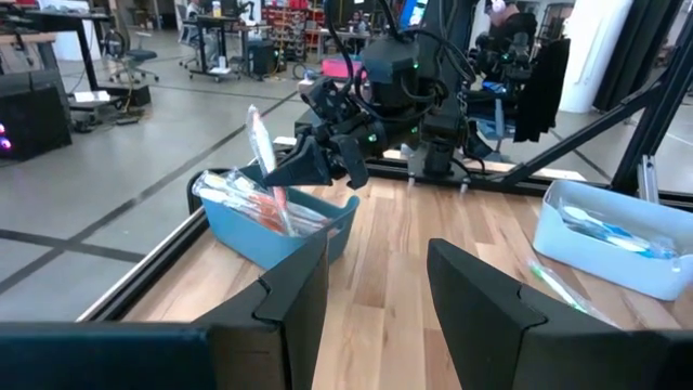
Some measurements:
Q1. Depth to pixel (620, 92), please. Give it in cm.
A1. 507.6 cm.

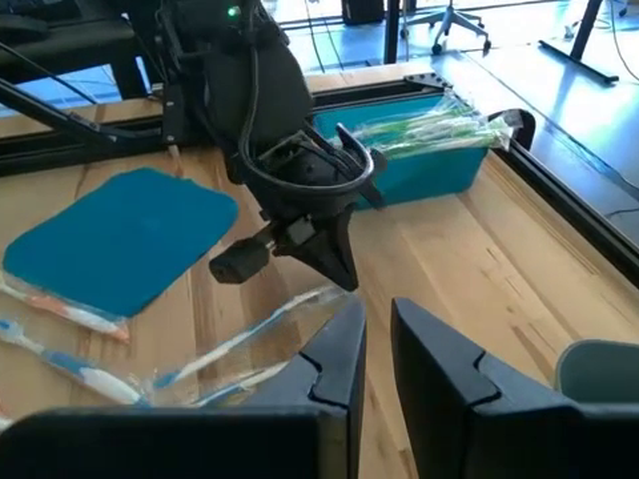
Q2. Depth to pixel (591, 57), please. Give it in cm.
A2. 284.5 cm.

